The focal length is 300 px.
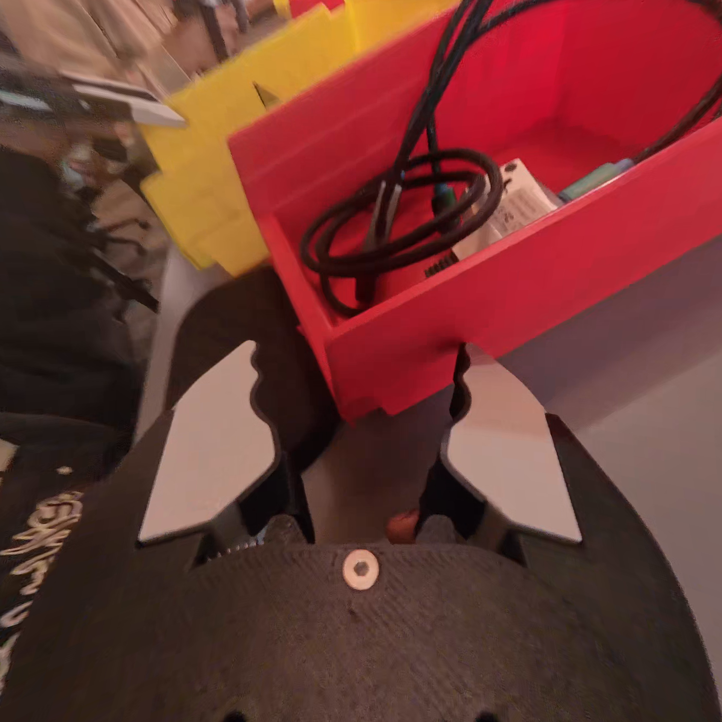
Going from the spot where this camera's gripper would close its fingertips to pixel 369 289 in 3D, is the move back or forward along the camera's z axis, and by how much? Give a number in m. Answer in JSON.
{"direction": "forward", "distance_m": 0.064}

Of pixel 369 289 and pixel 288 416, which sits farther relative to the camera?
pixel 369 289

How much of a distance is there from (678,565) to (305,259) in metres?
0.23

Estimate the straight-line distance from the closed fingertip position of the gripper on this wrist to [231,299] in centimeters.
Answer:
16.2

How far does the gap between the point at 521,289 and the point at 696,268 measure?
14.1 centimetres

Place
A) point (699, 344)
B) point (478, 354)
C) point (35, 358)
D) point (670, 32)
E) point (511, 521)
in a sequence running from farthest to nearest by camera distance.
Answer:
point (35, 358) > point (670, 32) > point (699, 344) > point (478, 354) > point (511, 521)

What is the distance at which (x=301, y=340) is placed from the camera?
214mm

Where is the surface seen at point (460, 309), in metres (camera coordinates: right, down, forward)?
(0.036, -0.019, 0.111)

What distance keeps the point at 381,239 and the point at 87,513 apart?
0.18 m

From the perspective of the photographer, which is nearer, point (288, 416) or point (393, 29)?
point (288, 416)

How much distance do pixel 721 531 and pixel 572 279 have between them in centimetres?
11.3

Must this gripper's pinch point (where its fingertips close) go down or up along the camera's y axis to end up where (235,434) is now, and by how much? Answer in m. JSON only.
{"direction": "down", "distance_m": 0.028}

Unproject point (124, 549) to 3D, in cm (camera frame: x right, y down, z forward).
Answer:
(-4.4, 3.5, 5.6)

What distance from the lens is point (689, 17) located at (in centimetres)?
17.6

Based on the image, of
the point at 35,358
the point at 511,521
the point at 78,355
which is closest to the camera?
the point at 511,521

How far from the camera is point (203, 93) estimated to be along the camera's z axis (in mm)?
337

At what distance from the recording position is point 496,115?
0.26 m

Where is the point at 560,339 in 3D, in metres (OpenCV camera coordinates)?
(0.115, -0.013, 0.176)

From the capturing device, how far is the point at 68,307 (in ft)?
0.97

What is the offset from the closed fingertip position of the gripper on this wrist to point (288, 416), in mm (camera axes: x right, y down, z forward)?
(-43, 42, 36)

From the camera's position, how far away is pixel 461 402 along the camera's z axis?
3.93 inches

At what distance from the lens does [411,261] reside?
15.6cm

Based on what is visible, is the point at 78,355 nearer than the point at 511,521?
No

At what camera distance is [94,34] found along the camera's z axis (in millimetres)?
571

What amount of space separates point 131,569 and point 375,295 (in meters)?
0.20

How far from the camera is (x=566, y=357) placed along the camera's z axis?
169 mm

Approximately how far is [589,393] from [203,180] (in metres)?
0.29
